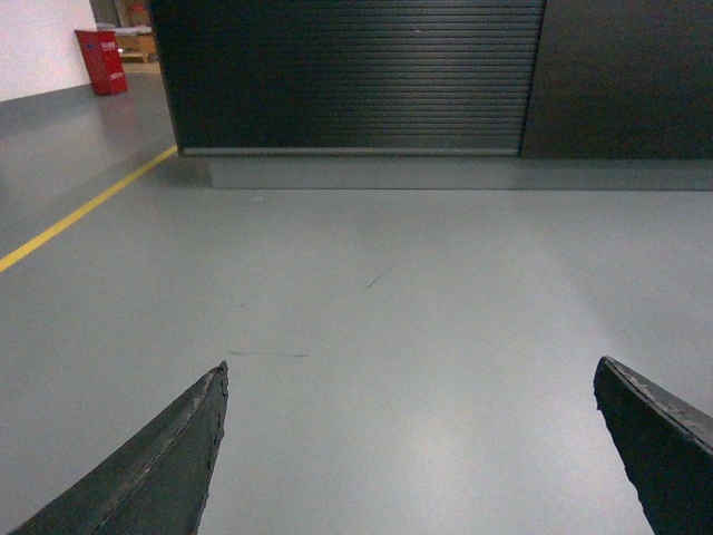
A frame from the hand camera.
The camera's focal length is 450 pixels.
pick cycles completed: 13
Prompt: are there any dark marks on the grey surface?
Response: Yes, there are a few thin dark marks on it.

Prompt: need distance the spot at (206, 398) to the point at pixel (357, 73)
In cm, please. Number only.
Response: 166

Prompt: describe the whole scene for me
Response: The view looks across a smooth, mostly empty grey floor, with two dark gripper fingers poking in at the bottom corners. A large black structure with a slatted middle section runs across the top. At the upper left there's a yellow line on the floor, a red bin-like object and part of a white wall.

Prompt: camera to the point at pixel (357, 73) distance pls
In cm, please. Number only.
Response: 157

Prompt: In terms of depth, which comes first from the camera: the spot at (284, 366) or the spot at (329, 26)?
Response: spot at (284, 366)

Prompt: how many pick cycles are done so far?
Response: 13 pick cycles are done.

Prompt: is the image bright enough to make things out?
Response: Yes, the lighting is even enough to see the scene clearly.

